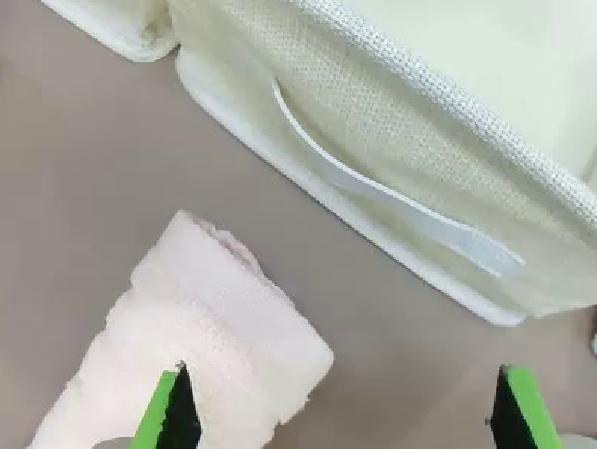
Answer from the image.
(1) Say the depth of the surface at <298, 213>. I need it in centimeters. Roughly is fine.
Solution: approximately 26 cm
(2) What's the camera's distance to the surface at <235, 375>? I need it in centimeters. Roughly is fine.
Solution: approximately 18 cm
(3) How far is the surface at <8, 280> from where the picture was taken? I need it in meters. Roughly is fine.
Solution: approximately 0.24 m
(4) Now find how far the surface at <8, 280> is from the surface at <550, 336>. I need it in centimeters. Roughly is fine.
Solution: approximately 27 cm
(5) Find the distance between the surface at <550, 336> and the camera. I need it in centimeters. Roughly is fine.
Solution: approximately 26 cm
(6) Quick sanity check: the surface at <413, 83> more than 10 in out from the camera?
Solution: no
